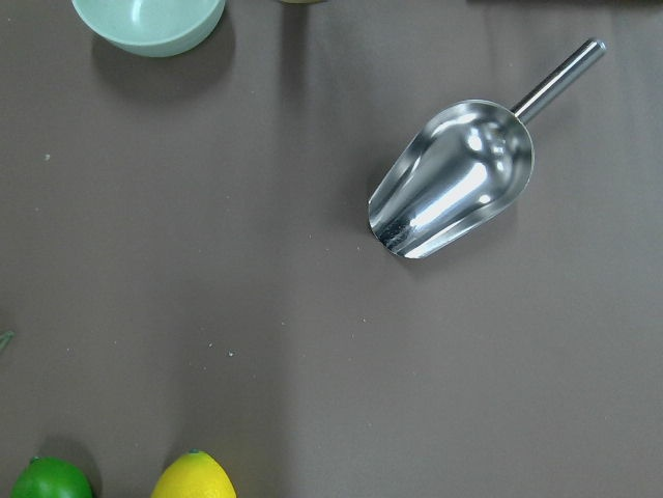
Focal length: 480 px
Query: Compute the depth of point (99, 184) in camera coordinates. Answer in inches. Tell me briefly.
Result: 17.1 inches.
Query: What is the distance between the camera and point (221, 225)? Answer in inches. Tell me briefly.
Result: Roughly 16.8 inches from the viewpoint.
Query: Point (170, 391) — depth? Answer in inches. Answer in a sentence.
Result: I'd say 16.1 inches.
Query: Depth reading at point (175, 364)? Answer in inches. Tell me briefly.
Result: Maybe 16.2 inches.
Query: For this image, determine the depth of point (18, 366). Answer in inches. Answer in a sentence.
Result: The depth is 16.2 inches.
Query: is point (188, 254) closer than 30 inches to the camera
Return a boolean.
Result: True
